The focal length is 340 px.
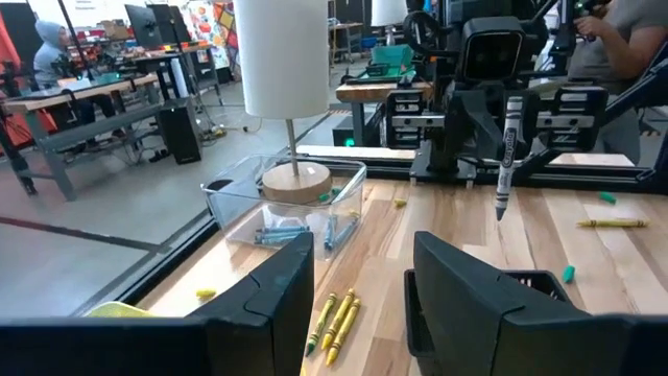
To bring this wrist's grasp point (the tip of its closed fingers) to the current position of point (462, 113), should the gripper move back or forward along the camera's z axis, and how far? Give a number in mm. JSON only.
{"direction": "forward", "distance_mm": 186}

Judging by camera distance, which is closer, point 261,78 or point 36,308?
point 261,78

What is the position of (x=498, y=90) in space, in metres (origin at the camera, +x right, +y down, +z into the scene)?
(0.146, -0.090, 0.302)

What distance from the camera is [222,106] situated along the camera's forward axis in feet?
17.861

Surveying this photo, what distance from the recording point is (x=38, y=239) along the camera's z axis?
7.938ft

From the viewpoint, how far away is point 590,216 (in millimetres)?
541

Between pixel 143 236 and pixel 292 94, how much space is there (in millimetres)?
2216

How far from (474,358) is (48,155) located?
12.169 feet

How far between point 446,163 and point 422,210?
136 millimetres

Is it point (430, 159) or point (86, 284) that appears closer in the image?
point (430, 159)

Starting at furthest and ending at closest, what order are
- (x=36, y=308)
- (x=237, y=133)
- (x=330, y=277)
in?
(x=237, y=133)
(x=36, y=308)
(x=330, y=277)

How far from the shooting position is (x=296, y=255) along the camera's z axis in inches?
3.40

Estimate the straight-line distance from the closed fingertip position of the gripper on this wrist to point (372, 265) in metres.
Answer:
0.389

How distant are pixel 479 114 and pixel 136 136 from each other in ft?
13.890

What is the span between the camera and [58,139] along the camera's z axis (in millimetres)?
2854

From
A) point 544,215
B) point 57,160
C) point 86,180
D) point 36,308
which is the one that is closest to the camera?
point 544,215

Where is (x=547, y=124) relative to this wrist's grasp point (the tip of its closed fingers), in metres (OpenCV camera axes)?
(0.181, -0.079, 0.193)

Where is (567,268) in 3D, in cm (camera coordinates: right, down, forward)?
(29.6, 10.0, 42.9)

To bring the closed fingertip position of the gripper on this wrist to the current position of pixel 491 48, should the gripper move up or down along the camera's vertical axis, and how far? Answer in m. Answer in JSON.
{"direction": "up", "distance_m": 0.144}

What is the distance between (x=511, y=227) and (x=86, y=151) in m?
4.188

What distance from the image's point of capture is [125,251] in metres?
2.189

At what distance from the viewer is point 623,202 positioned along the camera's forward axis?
0.569 m

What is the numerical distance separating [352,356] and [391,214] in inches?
11.60

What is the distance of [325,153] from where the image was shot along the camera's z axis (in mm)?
894

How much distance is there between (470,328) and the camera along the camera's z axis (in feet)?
0.233

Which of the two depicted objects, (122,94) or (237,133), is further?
(237,133)

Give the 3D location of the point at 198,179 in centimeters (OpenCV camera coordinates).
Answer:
(-128.8, -11.1, 316.4)
